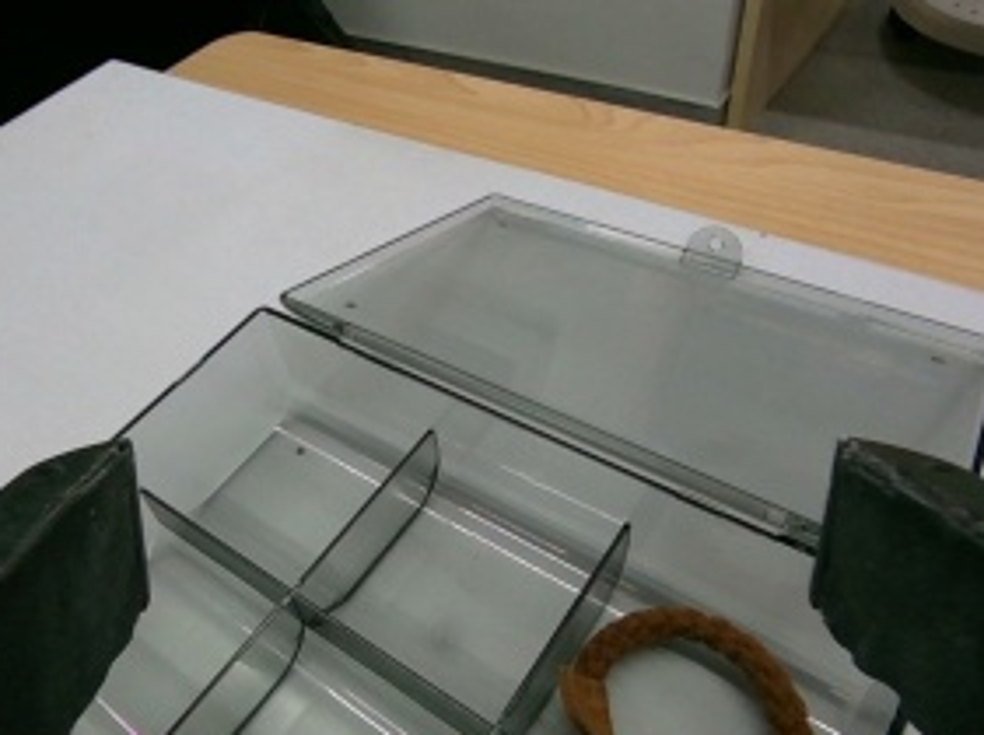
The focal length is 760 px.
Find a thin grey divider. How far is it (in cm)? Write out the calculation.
Location: (379, 523)
Edges: (312, 603), (439, 453)
Size in pixels = √((439 - 312)² + (603 - 453)²) = 197 px
Actual size ≈ 5.5 cm
Depth = focal length × actual size / size in pixels = 760 × 5.5 / 197 = 21.2 cm
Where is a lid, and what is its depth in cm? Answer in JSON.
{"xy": [705, 369], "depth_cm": 23.9}
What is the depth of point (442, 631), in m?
0.196
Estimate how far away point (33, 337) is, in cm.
30.6
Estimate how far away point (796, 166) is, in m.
0.337
